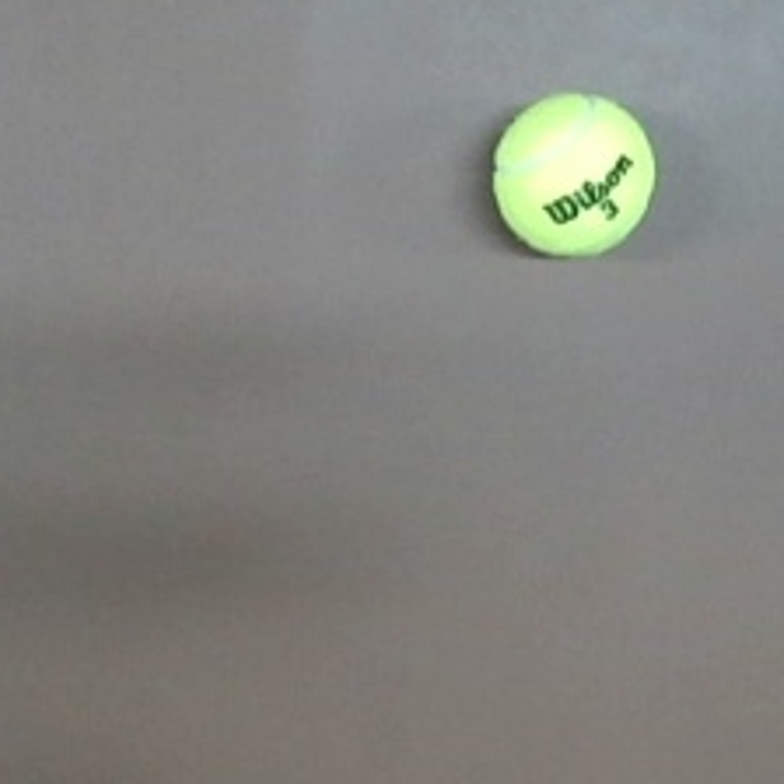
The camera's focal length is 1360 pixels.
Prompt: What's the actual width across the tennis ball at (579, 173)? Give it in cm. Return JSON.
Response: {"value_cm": 6.6}

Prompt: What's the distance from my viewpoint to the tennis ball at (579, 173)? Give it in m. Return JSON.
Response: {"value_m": 0.559}

